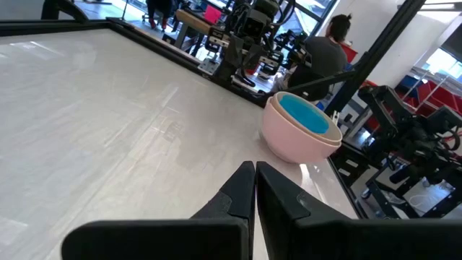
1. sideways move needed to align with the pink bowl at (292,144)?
Right: 0.109 metres.
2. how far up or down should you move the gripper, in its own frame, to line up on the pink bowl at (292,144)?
Down: 0.129 metres.
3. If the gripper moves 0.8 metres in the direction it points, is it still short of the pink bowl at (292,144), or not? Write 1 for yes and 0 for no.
0
